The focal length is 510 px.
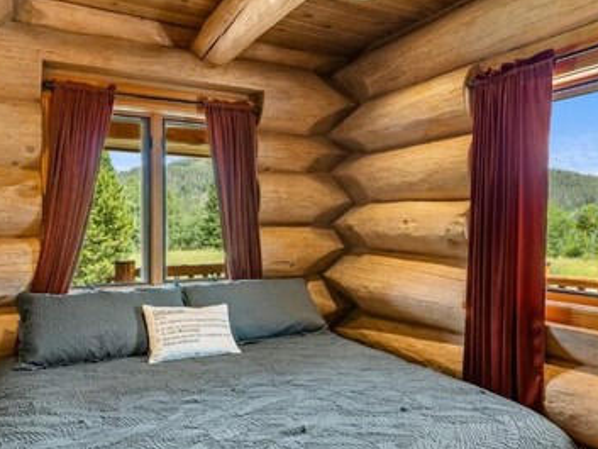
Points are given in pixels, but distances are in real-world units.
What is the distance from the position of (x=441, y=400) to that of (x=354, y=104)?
2593 mm

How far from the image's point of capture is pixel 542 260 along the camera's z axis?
2.47 meters

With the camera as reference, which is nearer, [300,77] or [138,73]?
[138,73]

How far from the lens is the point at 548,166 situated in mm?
2486

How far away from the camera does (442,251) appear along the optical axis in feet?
10.1

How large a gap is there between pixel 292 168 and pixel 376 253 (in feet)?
2.94

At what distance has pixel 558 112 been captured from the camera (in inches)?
108

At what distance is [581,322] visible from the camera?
2.42 metres

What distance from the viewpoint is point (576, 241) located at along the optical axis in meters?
2.64

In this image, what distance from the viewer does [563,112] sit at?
8.98ft

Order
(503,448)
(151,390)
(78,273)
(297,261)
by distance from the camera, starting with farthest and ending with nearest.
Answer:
(297,261) → (78,273) → (151,390) → (503,448)

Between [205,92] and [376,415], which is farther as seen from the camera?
[205,92]

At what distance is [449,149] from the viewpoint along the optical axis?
3.02 meters

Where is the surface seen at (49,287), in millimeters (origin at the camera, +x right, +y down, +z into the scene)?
(-1439, 360, 2911)

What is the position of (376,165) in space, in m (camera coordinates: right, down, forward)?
(0.54, -0.42, 3.58)

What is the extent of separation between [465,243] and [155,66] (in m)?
2.22

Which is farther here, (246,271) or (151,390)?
(246,271)

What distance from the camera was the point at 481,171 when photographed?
8.96 ft

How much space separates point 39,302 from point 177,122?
60.4 inches

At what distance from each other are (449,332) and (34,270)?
2438 mm

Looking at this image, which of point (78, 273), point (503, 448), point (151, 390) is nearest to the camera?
point (503, 448)

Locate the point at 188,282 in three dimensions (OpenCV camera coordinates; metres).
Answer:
(-0.78, 0.40, 3.58)

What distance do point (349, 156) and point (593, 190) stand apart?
6.05ft
